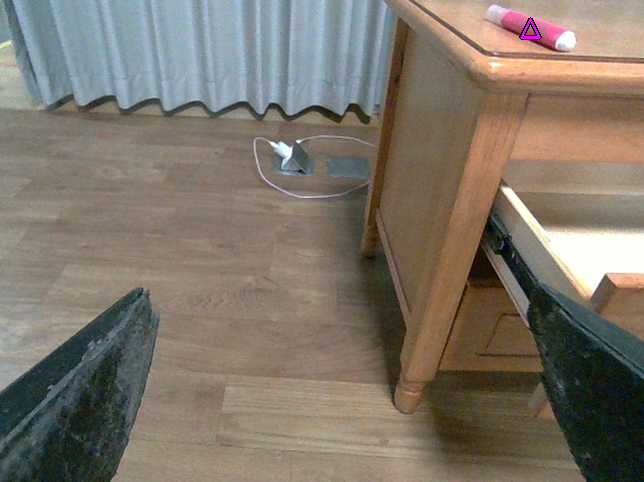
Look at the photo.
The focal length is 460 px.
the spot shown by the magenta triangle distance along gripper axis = 34.7 centimeters
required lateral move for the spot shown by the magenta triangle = right
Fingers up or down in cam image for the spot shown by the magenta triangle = up
